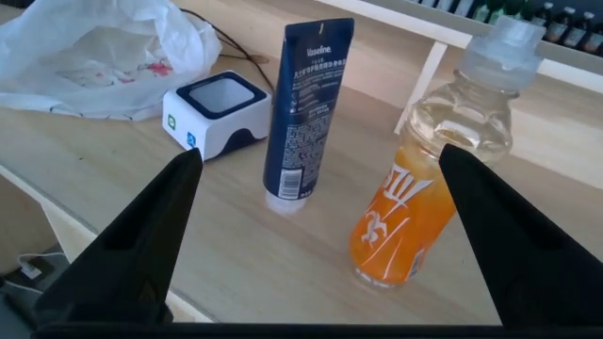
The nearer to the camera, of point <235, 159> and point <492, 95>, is point <492, 95>.
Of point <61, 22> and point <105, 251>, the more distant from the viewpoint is point <61, 22>.
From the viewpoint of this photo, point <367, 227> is 26.3 centimeters away.
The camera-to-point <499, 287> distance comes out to 8.7 centimeters.
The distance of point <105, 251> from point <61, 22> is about 60.2 centimeters.
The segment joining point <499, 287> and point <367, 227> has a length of 17.7 centimeters.
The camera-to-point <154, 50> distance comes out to 58.3 centimeters.
